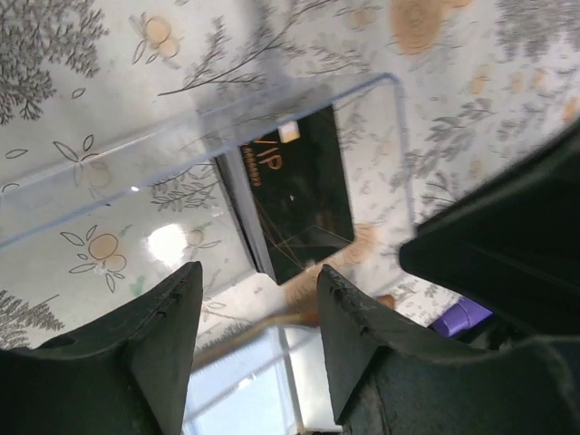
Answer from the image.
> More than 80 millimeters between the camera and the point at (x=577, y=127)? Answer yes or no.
Yes
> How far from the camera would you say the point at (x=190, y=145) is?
178 millimeters
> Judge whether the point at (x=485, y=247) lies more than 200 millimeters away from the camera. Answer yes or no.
No
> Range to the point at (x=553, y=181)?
115 millimeters
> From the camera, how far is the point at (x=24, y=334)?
159 millimeters
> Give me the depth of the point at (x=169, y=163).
175 millimeters
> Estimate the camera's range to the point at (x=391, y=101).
239 millimeters
